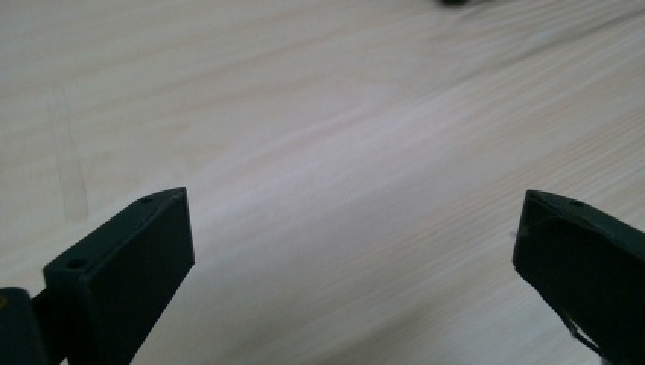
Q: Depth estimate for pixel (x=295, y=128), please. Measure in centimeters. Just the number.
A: 16.9
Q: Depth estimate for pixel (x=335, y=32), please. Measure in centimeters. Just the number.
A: 20.5
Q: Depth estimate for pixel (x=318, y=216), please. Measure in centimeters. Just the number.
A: 14.5
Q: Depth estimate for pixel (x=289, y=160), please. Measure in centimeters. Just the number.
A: 16.0
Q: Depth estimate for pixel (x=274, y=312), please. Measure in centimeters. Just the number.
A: 12.6
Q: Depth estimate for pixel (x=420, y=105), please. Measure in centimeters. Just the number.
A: 17.4
